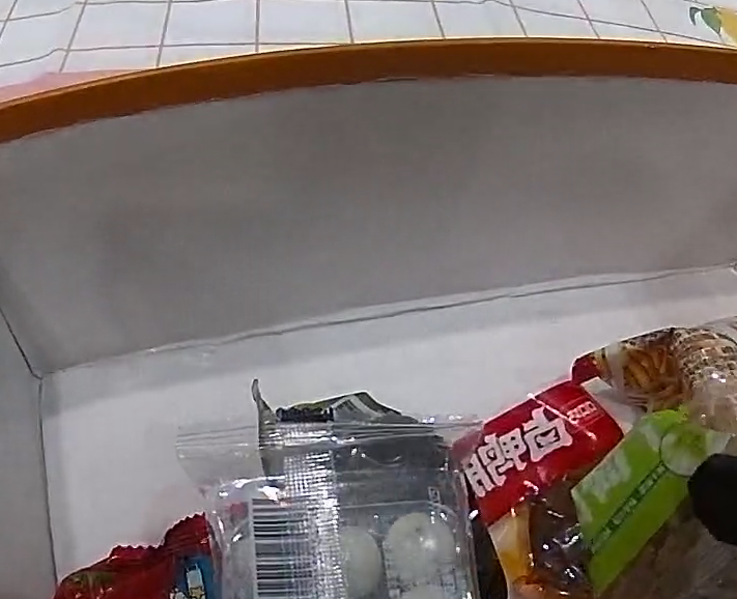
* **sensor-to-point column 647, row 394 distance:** 0.223 meters
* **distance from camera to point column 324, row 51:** 0.184 meters
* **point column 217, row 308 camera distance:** 0.249 meters
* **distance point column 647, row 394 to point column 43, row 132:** 0.184 meters
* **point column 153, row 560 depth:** 0.185 meters
